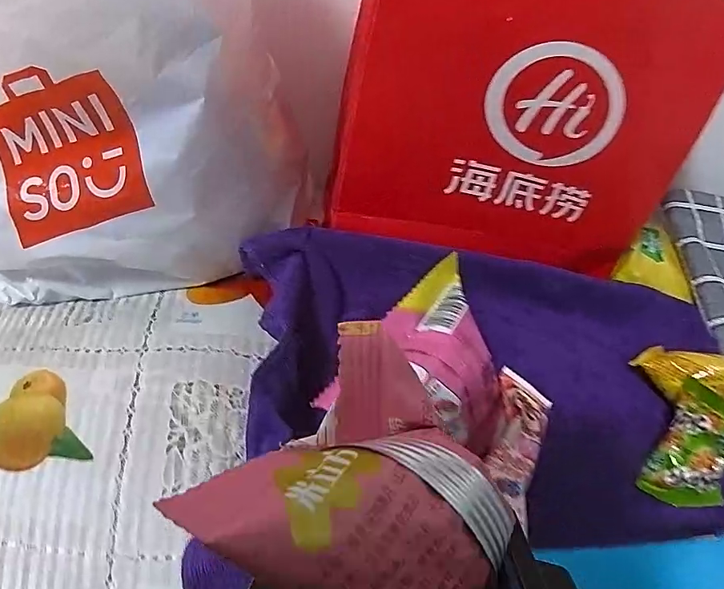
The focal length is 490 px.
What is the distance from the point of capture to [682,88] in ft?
0.78

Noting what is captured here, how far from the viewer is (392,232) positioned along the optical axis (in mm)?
327

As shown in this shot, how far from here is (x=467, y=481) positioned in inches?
3.10

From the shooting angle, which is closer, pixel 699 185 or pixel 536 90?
pixel 536 90

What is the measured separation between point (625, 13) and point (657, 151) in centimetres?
10.2

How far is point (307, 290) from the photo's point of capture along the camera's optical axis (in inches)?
11.45

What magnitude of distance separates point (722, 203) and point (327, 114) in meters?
0.38

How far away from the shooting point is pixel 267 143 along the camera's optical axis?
0.896 feet

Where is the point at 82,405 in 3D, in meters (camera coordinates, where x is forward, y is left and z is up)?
(0.239, 0.158, -0.054)

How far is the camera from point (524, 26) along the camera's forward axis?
224 millimetres

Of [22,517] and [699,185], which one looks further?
[699,185]

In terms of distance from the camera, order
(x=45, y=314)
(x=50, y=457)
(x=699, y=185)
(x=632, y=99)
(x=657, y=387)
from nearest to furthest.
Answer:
(x=50, y=457)
(x=632, y=99)
(x=45, y=314)
(x=657, y=387)
(x=699, y=185)

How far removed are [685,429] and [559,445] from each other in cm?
8.3

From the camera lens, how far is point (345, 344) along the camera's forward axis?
0.336 ft

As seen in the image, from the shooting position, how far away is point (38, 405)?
23.4 centimetres

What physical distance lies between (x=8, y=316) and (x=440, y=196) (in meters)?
0.30

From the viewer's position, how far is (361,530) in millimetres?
65

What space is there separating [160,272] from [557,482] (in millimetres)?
270

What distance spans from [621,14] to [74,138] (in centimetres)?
29.0

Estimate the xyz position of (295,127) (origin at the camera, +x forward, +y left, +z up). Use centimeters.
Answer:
(31.3, 4.5, 11.2)

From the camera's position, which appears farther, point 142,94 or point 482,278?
point 482,278

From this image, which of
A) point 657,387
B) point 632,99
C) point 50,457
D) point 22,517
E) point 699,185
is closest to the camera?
point 22,517

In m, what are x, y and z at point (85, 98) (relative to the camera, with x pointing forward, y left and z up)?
(0.196, 0.132, 0.100)
